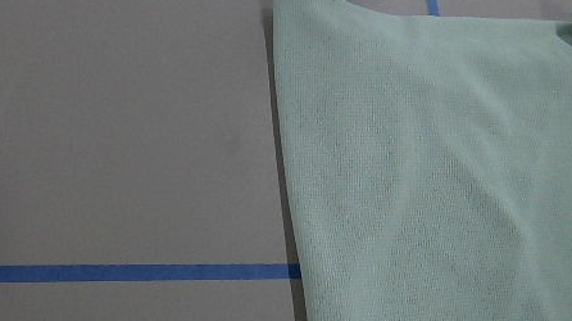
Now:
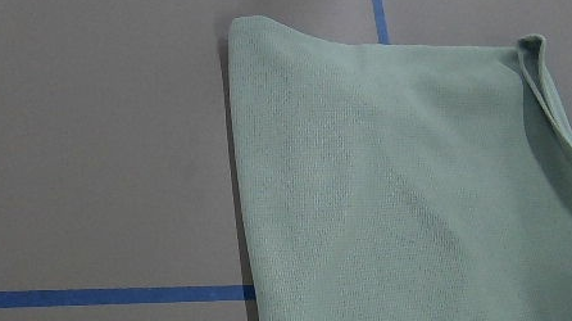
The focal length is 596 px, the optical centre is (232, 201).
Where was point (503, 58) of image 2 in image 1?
[558, 31]
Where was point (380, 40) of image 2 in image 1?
[430, 11]
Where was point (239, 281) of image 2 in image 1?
[284, 260]
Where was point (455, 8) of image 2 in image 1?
out of view
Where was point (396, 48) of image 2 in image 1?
[447, 19]
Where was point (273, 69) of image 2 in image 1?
[320, 41]
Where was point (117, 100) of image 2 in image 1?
[159, 71]
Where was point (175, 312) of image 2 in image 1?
[219, 290]
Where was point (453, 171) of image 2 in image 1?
[505, 149]
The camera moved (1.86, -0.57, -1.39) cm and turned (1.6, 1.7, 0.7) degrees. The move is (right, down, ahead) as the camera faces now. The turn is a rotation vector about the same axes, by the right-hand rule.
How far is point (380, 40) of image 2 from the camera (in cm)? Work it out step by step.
Same point in image 1: (430, 11)
Lens distortion: small
Without the rotation = (430, 11) rotated by (-1.6, -1.7, -0.7) degrees = (407, 29)
Disparity in x = 407 - 380 = 27 px
Pixels from centre = 407 - 232 = 175 px
Depth = (focal length · move right - pixels from centre · move ahead) / disparity = (596 · 1.86 - 175 · (-1.39)) / 27 = (1108.56 - (-243.25)) / 27 = 1351.81 / 27 = 50.1 cm
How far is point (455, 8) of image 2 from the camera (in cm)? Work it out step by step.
Same point in image 1: out of view, so can't triangulate
Depth ≈ 53.8 cm
